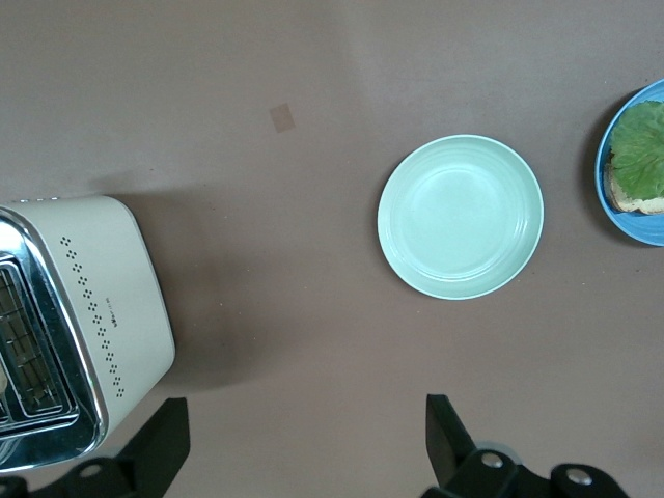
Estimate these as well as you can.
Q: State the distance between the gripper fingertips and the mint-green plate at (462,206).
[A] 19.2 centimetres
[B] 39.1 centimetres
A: [B]
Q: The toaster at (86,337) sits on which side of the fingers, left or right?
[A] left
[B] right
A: [A]
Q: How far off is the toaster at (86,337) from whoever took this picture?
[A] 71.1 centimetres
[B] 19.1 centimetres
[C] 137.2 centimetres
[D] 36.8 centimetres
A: [D]
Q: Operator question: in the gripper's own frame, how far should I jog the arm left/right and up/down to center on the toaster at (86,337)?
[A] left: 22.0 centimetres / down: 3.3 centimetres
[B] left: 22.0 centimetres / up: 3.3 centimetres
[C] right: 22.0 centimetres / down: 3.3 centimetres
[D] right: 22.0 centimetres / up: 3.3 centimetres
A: [A]
